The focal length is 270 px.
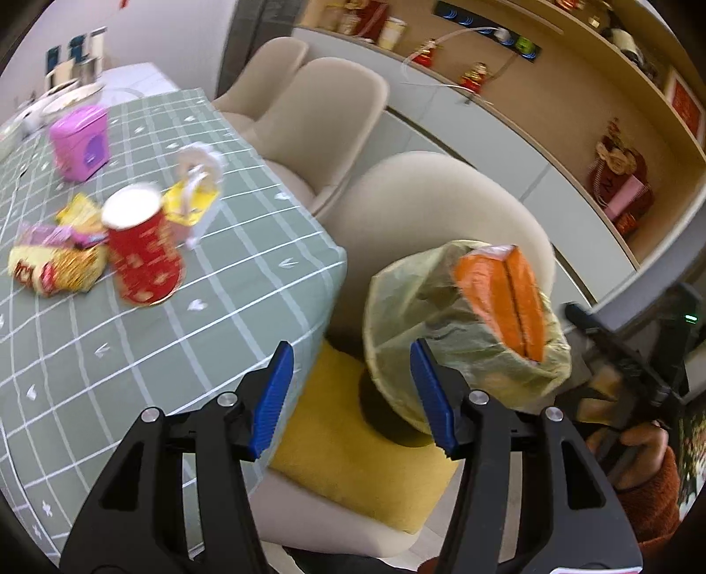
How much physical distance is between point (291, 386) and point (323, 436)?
0.210m

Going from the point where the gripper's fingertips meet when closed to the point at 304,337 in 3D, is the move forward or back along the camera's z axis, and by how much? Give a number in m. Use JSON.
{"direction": "forward", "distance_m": 0.100}

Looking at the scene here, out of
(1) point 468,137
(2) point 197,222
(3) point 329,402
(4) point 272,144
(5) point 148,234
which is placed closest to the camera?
(5) point 148,234

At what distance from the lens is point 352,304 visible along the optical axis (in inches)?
15.45

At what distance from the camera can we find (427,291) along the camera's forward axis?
0.274m

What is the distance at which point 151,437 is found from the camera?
51 mm

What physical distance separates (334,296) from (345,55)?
104.0 centimetres

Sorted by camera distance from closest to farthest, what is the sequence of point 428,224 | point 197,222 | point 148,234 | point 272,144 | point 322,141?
point 148,234, point 197,222, point 428,224, point 322,141, point 272,144

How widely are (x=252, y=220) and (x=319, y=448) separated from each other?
1.116 ft

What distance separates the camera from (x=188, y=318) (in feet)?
0.640

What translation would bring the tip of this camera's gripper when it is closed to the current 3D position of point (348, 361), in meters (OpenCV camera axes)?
(-0.003, 0.104, 0.327)

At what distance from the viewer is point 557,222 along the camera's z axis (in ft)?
1.979

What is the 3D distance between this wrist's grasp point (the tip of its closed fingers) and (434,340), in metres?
0.137

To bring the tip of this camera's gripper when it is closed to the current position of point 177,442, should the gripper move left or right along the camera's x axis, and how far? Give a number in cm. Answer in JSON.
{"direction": "left", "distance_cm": 5.2}

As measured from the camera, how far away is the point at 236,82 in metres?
1.013

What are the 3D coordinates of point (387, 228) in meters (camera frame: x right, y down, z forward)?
(0.046, -0.067, 0.336)

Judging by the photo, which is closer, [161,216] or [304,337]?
[161,216]

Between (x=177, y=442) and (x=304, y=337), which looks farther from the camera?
(x=304, y=337)

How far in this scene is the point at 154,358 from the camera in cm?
16.5

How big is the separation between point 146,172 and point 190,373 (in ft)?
0.905

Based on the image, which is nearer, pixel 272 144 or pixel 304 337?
pixel 304 337

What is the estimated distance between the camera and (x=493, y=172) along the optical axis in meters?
0.684

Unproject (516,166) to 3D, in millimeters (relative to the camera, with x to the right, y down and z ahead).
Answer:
(477, -333, 627)

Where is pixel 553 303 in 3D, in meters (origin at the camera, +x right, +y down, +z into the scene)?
(0.656, 0.072, 0.696)

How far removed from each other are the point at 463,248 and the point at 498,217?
0.087m

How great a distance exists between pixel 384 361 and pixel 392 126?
84.1 centimetres

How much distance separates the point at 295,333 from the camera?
226mm
